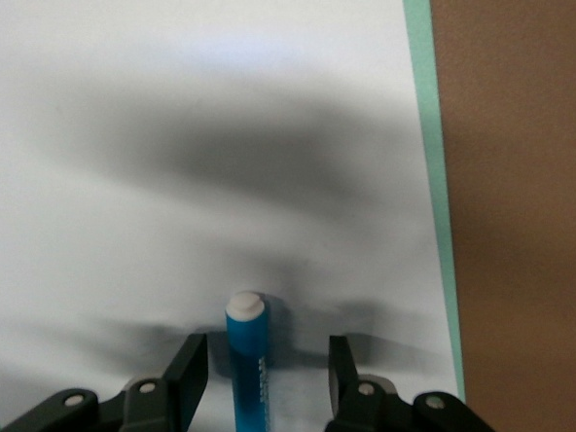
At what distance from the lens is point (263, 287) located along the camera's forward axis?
155 millimetres

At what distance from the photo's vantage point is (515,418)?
0.576 ft

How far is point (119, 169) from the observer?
14.2 centimetres

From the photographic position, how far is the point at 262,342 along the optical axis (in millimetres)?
150

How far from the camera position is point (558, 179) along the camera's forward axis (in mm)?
143

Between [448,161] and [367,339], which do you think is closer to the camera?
[448,161]

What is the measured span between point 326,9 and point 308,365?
141mm

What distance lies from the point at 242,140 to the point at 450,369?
13.4 centimetres

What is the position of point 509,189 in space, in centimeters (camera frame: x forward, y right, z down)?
(14.4, 8.6, -1.0)

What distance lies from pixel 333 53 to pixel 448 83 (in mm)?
43

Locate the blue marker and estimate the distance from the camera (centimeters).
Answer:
(247, 368), 15.1 centimeters

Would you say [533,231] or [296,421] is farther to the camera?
[296,421]

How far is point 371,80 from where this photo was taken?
132mm

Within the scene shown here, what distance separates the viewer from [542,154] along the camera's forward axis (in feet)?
0.460

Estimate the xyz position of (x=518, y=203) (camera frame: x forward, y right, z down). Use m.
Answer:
(0.146, 0.091, -0.005)

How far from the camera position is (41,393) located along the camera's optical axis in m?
0.171

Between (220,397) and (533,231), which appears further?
(220,397)

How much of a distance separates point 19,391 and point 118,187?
111 mm
